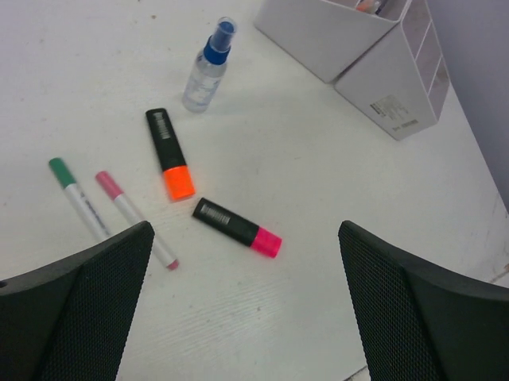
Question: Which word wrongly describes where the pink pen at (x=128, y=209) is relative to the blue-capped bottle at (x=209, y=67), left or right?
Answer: Right.

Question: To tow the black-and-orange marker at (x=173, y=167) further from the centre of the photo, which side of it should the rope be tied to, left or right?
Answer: Left.

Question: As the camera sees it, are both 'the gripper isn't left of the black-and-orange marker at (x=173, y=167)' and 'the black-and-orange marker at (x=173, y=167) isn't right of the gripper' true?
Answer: Yes.

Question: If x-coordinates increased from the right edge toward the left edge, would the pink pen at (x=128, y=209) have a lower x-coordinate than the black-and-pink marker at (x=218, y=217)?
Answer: No.

